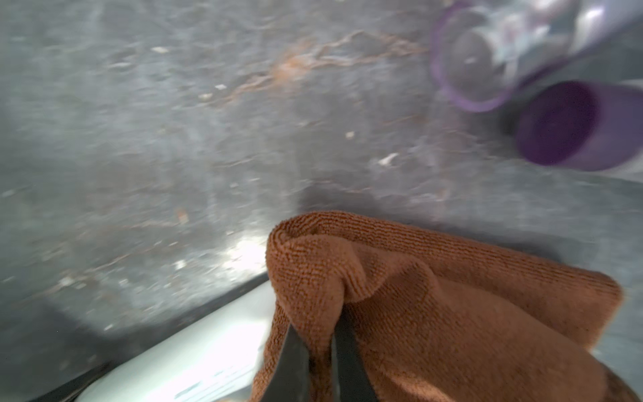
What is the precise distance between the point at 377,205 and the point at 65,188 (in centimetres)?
15.1

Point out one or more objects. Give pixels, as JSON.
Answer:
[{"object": "folded brown cloth", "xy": [435, 306]}]

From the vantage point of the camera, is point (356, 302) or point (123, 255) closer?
point (356, 302)

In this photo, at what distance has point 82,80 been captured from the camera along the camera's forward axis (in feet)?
0.322

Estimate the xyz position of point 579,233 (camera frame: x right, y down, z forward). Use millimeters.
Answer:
(126, 17, 108)

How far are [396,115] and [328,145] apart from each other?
0.032m

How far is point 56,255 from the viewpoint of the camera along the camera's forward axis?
0.117 metres

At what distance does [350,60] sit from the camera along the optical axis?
0.307ft

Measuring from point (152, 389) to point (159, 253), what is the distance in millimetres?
57

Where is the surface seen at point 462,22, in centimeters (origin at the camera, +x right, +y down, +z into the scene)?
(4.6, -5.1, 7.1)

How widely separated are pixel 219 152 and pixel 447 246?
0.109 metres

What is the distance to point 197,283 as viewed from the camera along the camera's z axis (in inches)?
4.65

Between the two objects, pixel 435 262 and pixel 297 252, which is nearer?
pixel 297 252

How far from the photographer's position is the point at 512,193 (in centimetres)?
10.4

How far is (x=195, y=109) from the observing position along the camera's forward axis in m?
0.099

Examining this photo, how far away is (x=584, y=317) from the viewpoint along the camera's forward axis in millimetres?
92

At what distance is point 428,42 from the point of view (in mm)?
91
